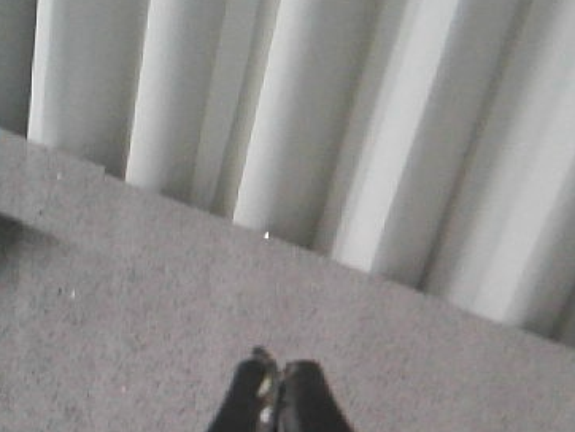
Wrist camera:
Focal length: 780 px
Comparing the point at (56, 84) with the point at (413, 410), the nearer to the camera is the point at (413, 410).
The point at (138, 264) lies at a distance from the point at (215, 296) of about 7 cm.
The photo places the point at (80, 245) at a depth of 68 cm.
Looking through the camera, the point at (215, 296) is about 66 cm away.
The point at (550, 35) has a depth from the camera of 63 cm.
